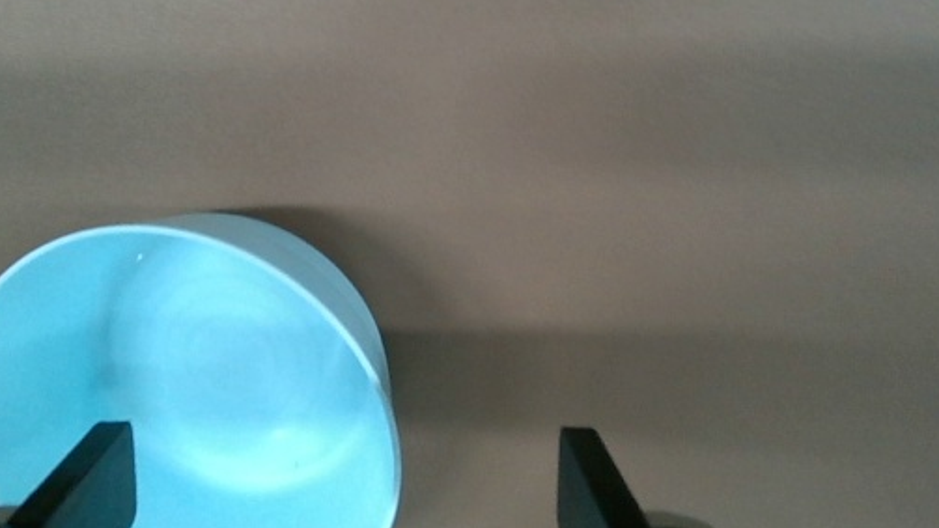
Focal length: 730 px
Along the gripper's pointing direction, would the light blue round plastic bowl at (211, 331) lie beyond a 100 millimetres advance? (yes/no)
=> no
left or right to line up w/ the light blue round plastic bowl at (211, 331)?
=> Pretty sure it's left.
